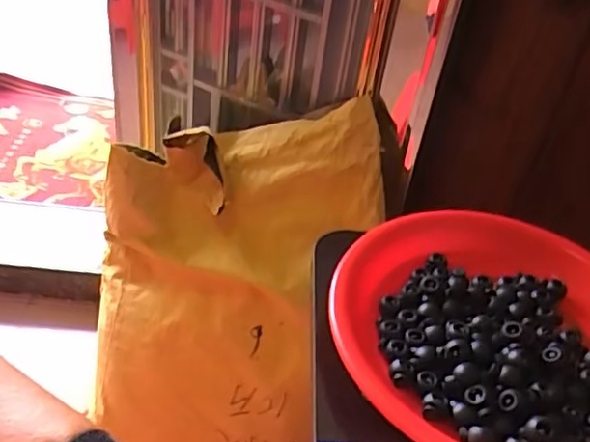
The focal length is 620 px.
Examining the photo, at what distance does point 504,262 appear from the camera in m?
0.46

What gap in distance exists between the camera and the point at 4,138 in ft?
5.70

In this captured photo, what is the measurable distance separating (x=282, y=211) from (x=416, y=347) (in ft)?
1.68

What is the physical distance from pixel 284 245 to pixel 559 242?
1.606ft

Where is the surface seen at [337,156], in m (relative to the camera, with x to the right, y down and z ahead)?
(0.057, -0.084, 0.818)

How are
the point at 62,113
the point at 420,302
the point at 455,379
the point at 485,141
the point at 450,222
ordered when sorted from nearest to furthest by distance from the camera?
the point at 455,379 < the point at 420,302 < the point at 450,222 < the point at 485,141 < the point at 62,113

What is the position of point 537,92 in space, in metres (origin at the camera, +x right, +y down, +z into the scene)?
(0.345, -0.183, 0.868)

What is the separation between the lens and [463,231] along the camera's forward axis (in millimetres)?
466

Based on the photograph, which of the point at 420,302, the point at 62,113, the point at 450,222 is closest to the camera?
the point at 420,302

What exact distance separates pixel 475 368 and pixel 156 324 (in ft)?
2.04

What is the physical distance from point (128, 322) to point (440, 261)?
0.60m

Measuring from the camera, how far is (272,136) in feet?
2.83

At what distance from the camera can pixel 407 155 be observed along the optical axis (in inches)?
32.39

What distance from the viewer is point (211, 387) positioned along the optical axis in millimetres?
904

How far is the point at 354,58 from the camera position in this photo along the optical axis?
3.051 feet

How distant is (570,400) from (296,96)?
31.22 inches

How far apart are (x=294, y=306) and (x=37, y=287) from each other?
28.20 inches

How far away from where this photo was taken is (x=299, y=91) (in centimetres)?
106.5

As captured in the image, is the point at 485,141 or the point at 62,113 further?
the point at 62,113

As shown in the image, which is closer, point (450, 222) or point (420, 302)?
point (420, 302)

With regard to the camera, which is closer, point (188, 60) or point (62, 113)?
point (188, 60)

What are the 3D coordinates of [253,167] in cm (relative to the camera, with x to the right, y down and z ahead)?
(-5.5, -7.3, 86.8)

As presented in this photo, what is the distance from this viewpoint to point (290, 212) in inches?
34.19
